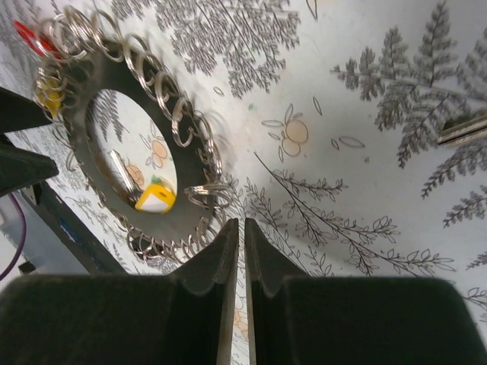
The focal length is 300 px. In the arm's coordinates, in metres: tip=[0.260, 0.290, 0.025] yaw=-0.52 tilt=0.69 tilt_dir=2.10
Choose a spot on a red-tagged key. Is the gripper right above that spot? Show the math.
Red-tagged key: pixel (24, 32)
Where the gripper would land: (242, 223)
Error right in the picture ≈ -0.187 m
Error up in the picture ≈ 0.079 m
Picture right, in the arm's axes = (cos(yaw), sin(yaw)) = (cos(-0.52), sin(-0.52)) = (0.868, -0.497)
Picture up, in the arm's axes = (-sin(yaw), cos(yaw)) = (0.497, 0.868)
Move = error right × picture right + error up × picture up = -0.187 × (0.868, -0.497) + 0.079 × (0.497, 0.868) = (-0.123, 0.162) m
Target = tip + move = (0.260, 0.290) + (-0.123, 0.162) = (0.137, 0.452) m
Distance to move = √((-0.123)² + 0.162²) = 0.203 m
Lined up (within 0.02 m)? 0.203 ≥ 0.02, so no
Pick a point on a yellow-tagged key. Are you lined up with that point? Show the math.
Yellow-tagged key: pixel (157, 199)
Where the gripper would land: (242, 223)
Error right in the picture ≈ -0.074 m
Error up in the picture ≈ -0.017 m, ignoring height (the point only appears above the landing spot because of the viewpoint)
Picture right, in the arm's axes = (cos(yaw), sin(yaw)) = (cos(-0.52), sin(-0.52)) = (0.868, -0.497)
Picture up, in the arm's axes = (-sin(yaw), cos(yaw)) = (0.497, 0.868)
Move = error right × picture right + error up × picture up = -0.074 × (0.868, -0.497) + (-0.017) × (0.497, 0.868) = (-0.073, 0.022) m
Target = tip + move = (0.260, 0.290) + (-0.073, 0.022) = (0.187, 0.312) m
Distance to move = √((-0.073)² + 0.022²) = 0.076 m
Lined up (within 0.02 m)? 0.076 ≥ 0.02, so no
